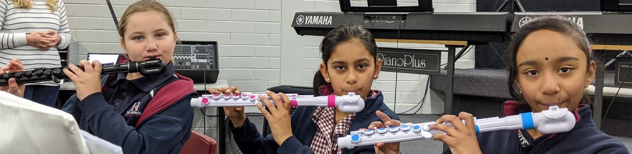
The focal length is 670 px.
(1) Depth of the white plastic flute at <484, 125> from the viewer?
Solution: Somewhere near 1.50 metres.
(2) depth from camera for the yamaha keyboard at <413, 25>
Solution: The camera is 2.52 metres from the yamaha keyboard at <413, 25>.
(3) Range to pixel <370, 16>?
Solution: It's about 2.62 metres away.
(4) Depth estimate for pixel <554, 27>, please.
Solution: Looks like 1.52 metres.
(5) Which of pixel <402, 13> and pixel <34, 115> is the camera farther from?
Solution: Looks like pixel <402, 13>.
